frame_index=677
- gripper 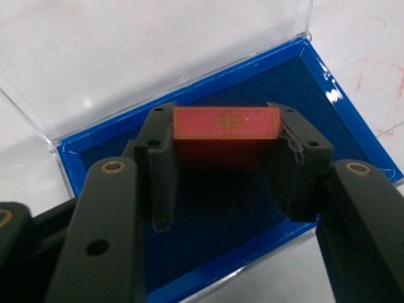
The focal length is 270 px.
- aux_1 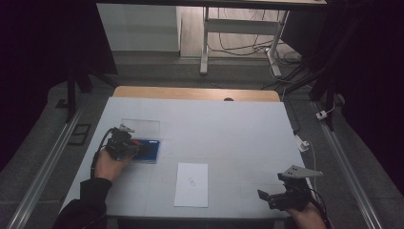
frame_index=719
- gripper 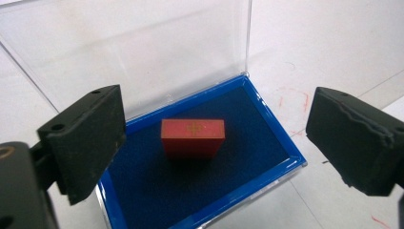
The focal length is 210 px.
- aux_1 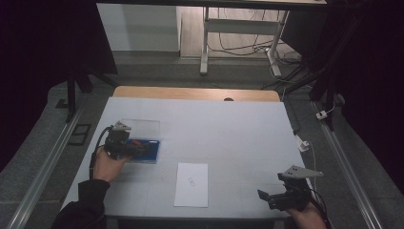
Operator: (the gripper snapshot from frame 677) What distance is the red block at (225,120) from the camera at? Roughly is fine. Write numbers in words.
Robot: Four inches.
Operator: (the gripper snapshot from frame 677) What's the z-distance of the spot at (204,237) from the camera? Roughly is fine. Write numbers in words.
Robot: Four inches.
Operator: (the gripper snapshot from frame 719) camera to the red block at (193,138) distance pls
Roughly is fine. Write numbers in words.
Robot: Four inches.
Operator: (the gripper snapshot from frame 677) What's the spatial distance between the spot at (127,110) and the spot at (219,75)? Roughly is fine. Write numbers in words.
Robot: Two inches.
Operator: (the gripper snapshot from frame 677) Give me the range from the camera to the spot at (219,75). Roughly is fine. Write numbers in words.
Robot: Five inches.
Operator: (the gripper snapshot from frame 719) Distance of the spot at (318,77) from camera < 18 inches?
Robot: Yep.
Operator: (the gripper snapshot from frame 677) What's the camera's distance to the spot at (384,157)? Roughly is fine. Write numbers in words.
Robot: Five inches.
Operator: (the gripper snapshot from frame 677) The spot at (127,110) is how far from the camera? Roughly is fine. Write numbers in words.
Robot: Five inches.
